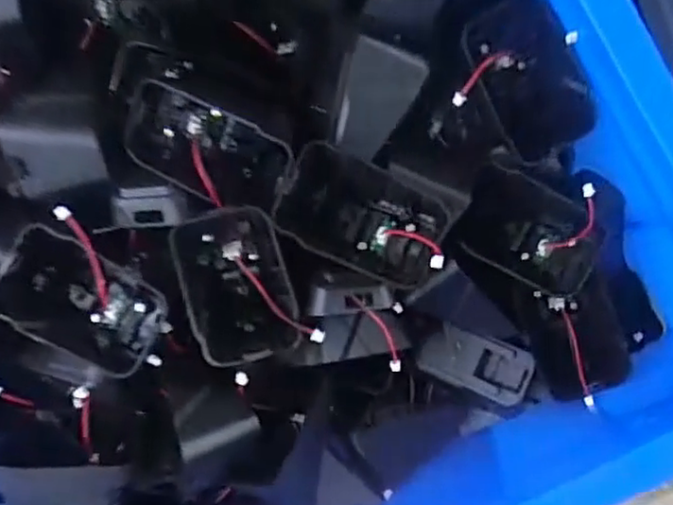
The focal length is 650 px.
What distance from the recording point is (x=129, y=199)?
0.292 m

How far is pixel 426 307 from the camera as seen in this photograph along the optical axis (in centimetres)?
35.3

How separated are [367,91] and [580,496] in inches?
7.93

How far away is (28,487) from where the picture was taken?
12.31 inches

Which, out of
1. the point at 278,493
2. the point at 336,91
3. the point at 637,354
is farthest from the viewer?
the point at 637,354

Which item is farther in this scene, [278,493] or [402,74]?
[278,493]

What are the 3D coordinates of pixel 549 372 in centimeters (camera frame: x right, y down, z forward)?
(11.1, 6.2, 33.5)

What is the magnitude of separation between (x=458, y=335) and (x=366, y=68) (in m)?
0.153

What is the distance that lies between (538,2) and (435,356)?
18.5cm

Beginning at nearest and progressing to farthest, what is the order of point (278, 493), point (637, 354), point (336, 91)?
point (336, 91) < point (278, 493) < point (637, 354)

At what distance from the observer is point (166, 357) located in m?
0.303

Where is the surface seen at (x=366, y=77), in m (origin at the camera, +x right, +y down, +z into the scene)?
(0.013, -0.077, 0.284)

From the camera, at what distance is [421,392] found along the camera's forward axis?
14.57 inches

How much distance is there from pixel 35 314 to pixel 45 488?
0.296 feet

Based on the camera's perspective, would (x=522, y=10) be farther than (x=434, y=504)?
No

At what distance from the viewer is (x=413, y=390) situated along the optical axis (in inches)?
14.47

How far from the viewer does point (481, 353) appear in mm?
343

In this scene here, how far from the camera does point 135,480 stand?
32.0 centimetres

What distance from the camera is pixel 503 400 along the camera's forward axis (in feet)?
1.093

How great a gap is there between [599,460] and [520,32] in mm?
197

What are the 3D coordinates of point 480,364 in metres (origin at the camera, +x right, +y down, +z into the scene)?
(0.078, 0.061, 0.348)

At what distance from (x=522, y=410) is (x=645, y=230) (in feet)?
0.396

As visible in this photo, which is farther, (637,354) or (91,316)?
(637,354)
